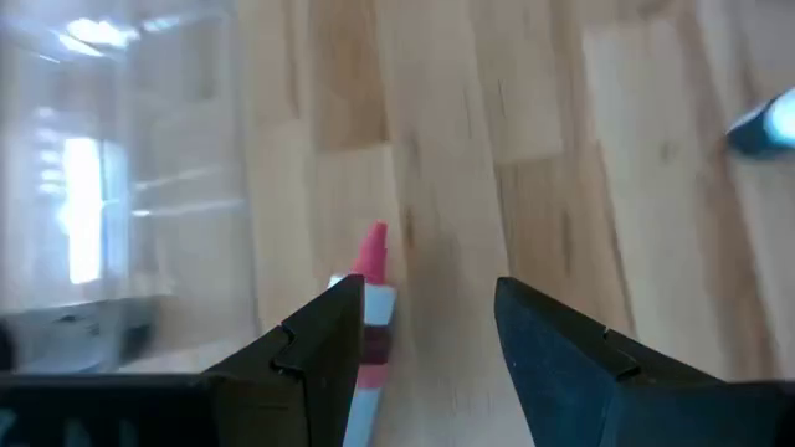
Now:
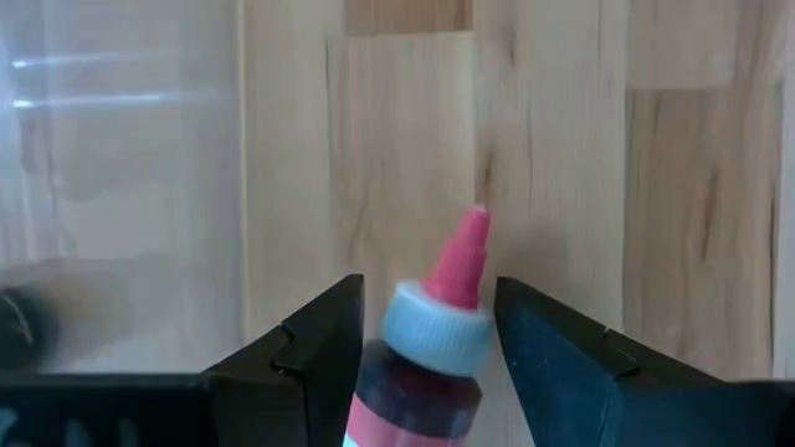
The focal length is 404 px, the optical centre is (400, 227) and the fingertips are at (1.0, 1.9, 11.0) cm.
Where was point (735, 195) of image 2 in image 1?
[583, 226]
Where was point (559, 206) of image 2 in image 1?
[459, 246]
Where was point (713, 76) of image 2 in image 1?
[551, 149]
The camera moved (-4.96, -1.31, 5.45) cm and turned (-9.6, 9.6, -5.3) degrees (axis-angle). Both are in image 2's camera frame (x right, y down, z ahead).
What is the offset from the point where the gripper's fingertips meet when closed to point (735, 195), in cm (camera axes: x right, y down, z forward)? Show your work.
Match in image 1: (583, 226)
Lens distortion: small
With the camera's turn undone = (583, 226) rotated by (9.6, -9.6, 5.3) degrees = (510, 173)
Shift in x = 510 - 735 = -225 px
Pixels from centre = 510 - 400 = 110 px
Depth = (focal length * move right - pixels from centre * move ahead) / shift = (404 * (-4.96) - 110 * 5.45) / (-225) = (-2003.84 - 599.5) / (-225) = -2603.34 / (-225) = 11.6 cm
Right of the camera ≈ 9.8 cm
Down from the camera ≈ -0.9 cm
From the fingertips = (right, down, depth) - fingertips = (9.8, -0.9, 11.6) - (1.0, 1.9, 11.0) = (8.8, -2.8, 0.6) cm
Between the fingers? no
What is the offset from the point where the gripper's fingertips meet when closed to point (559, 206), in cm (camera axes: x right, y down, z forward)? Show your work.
Match in image 1: (459, 246)
Lens distortion: small
With the camera's turn undone = (459, 246) rotated by (9.6, -9.6, 5.3) degrees = (392, 180)
Shift in x = 392 - 559 = -167 px
Pixels from centre = 392 - 400 = -8 px
Depth = (focal length * move right - pixels from centre * move ahead) / shift = (404 * (-4.96) - (-8) * 5.45) / (-167) = (-2003.84 - (-43.6)) / (-167) = -1960.24 / (-167) = 11.7 cm
Right of the camera = (x - centre x) * depth / focal length = (559 - 400) * 11.7 / 404 = 4.6 cm
Down from the camera = (y - centre y) * depth / focal length = (206 - 227) * 11.7 / 404 = -0.6 cm
From the fingertips = (right, down, depth) - fingertips = (4.6, -0.6, 11.7) - (1.0, 1.9, 11.0) = (3.6, -2.5, 0.7) cm
Between the fingers? no
